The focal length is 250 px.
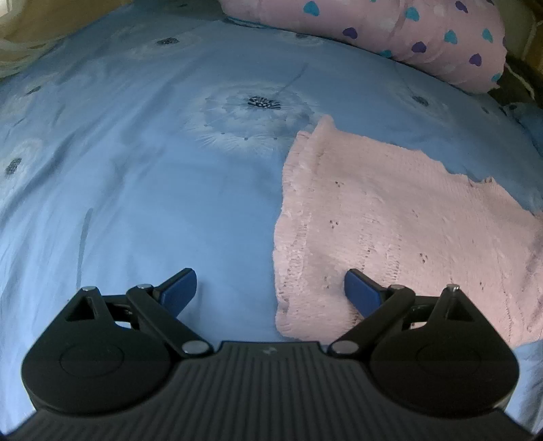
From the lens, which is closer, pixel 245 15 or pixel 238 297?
pixel 238 297

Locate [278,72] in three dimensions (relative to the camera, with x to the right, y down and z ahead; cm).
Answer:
(1.2, -24.8, 39.7)

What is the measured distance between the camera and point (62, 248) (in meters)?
0.174

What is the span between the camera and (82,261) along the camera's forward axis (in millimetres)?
171

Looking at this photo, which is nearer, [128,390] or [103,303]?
[128,390]

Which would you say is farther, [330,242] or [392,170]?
[392,170]

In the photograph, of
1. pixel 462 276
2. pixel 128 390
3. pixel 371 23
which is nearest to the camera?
pixel 128 390

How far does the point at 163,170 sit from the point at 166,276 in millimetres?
113

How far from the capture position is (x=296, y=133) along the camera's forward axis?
284 millimetres

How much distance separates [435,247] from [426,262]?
0.075 feet

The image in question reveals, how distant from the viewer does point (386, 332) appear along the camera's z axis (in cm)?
6.8

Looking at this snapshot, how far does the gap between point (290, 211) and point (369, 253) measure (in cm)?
6.8

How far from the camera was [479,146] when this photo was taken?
0.370 metres

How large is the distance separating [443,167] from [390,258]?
0.196 meters

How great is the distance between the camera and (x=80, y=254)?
0.174 meters

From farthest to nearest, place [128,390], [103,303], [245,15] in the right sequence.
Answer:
[245,15], [103,303], [128,390]

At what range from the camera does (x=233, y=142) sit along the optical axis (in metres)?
0.266

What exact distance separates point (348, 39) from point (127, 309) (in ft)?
2.423

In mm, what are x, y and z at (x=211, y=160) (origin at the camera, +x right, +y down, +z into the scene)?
(-61, -53, 248)

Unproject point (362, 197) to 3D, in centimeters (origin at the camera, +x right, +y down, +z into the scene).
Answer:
(7.5, -1.3, 20.0)

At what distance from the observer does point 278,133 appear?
0.922 feet

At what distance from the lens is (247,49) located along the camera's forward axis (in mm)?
463

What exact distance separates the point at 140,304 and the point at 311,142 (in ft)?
0.712
